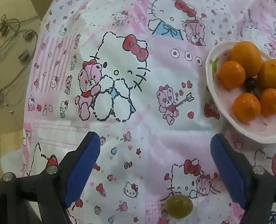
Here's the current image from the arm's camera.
So which is further, the green grape at (x=179, y=207) or pixel (x=131, y=95)? Tell me briefly.

Pixel (x=131, y=95).

Find the distance between pixel (x=265, y=43) and the camera. Use cm. Tell me briefly.

Roughly 27.7cm.

I'd like the distance from the camera to pixel (x=244, y=59). Use cm. Answer in a sentence.

It's about 22.1cm away.

From the camera, how far is pixel (x=118, y=33) (cm)? Tell me briefly.

Depth: 23.9cm.

depth from camera for pixel (x=61, y=37)
Use cm. Tell me briefly.

Roughly 26.5cm from the viewpoint.

